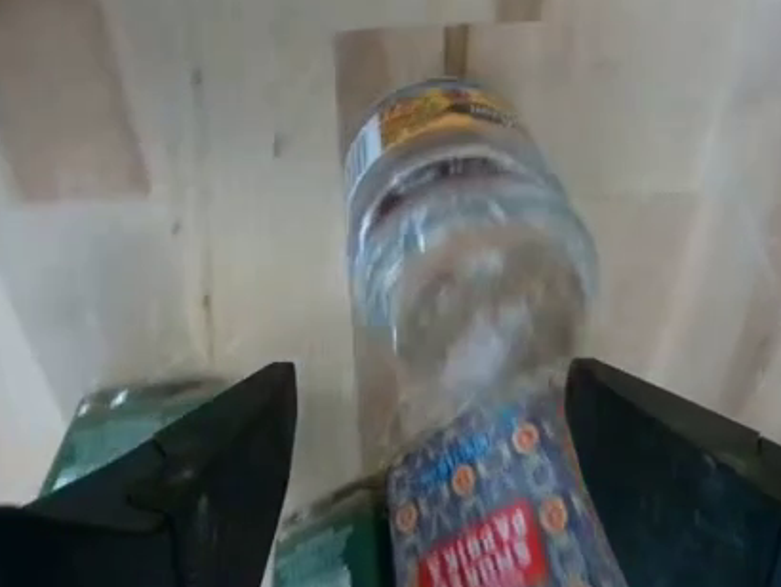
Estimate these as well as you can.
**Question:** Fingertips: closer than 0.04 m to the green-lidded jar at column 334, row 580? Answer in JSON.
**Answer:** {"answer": false}

